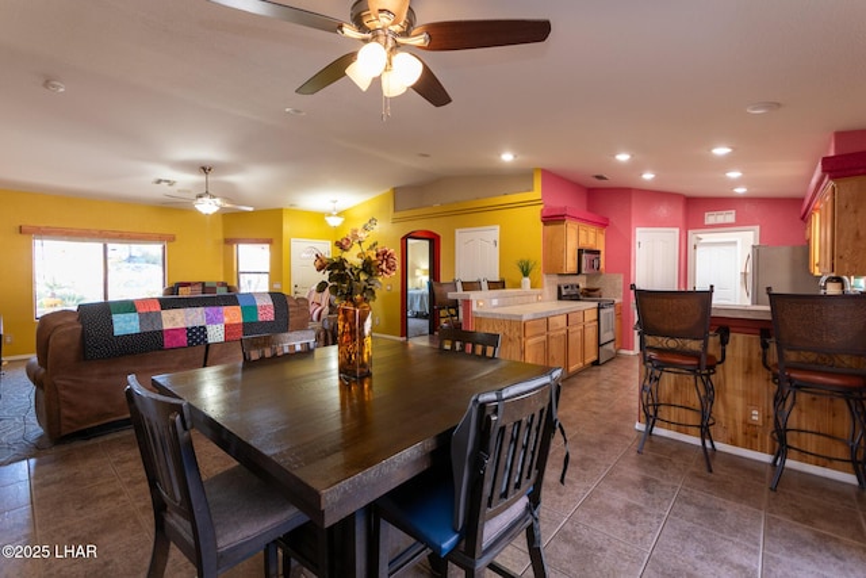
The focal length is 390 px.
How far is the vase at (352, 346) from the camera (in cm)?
177.1
